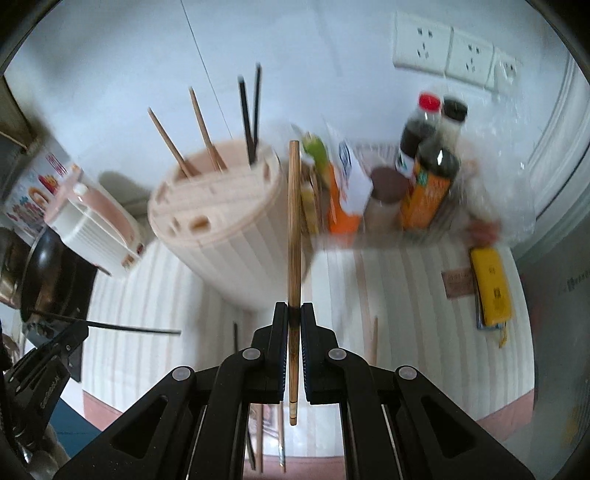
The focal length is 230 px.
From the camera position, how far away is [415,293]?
323mm

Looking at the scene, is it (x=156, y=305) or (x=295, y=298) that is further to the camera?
(x=156, y=305)

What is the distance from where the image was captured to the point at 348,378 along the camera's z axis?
67 mm

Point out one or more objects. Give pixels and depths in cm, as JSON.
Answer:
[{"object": "wooden chopstick", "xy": [294, 221], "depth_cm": 12.4}, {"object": "striped mat", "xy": [405, 288], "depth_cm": 32.9}]

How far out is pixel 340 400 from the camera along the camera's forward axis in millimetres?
68

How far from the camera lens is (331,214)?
0.334 metres

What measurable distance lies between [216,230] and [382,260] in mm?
278

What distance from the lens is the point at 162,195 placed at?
8.12 inches

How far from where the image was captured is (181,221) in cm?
18.5

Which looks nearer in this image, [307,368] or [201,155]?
[307,368]

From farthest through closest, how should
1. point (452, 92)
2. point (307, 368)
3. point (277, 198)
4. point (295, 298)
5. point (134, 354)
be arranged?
point (134, 354)
point (452, 92)
point (277, 198)
point (295, 298)
point (307, 368)

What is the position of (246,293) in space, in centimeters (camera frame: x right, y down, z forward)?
(-5.9, 5.3, 27.5)

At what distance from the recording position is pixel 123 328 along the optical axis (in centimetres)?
35.2

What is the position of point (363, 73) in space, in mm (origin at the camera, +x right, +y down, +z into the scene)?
(98, -249, 240)

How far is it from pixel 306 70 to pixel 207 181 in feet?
0.690

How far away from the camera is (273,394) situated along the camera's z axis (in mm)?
66

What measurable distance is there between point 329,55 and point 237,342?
0.436 metres

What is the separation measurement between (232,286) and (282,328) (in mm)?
163
